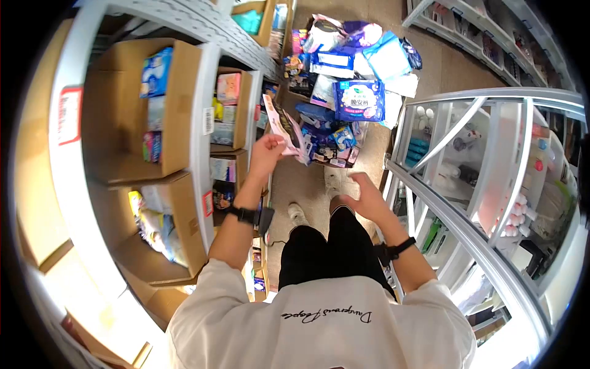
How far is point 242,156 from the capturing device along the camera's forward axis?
70.2 cm

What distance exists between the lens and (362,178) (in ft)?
1.557

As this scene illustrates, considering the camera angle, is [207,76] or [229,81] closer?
[207,76]

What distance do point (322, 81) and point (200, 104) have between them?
18.22 inches

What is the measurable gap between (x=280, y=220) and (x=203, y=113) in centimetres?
109.2

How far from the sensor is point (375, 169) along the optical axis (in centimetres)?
123.1

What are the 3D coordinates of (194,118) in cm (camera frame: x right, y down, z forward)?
(-26.4, -15.1, 37.9)

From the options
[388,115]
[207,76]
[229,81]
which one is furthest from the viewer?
[388,115]

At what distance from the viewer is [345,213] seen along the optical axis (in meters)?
0.801

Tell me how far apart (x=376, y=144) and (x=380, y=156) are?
0.264ft

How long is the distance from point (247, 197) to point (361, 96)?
50.5 centimetres

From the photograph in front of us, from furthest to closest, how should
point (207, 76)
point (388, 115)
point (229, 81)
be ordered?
1. point (388, 115)
2. point (229, 81)
3. point (207, 76)

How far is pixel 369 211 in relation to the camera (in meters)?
0.448

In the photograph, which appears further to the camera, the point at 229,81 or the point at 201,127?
the point at 229,81

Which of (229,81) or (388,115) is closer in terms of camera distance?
(229,81)

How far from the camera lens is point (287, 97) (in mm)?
1122

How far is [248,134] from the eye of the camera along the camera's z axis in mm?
733

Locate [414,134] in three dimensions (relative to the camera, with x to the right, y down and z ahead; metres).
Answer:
(0.623, -0.271, 0.920)

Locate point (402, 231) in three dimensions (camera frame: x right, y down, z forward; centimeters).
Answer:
(23.9, 12.2, 40.7)

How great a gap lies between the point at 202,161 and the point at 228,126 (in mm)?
296

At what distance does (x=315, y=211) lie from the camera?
1.358 m

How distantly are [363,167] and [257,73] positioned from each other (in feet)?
2.873

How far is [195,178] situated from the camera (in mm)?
433
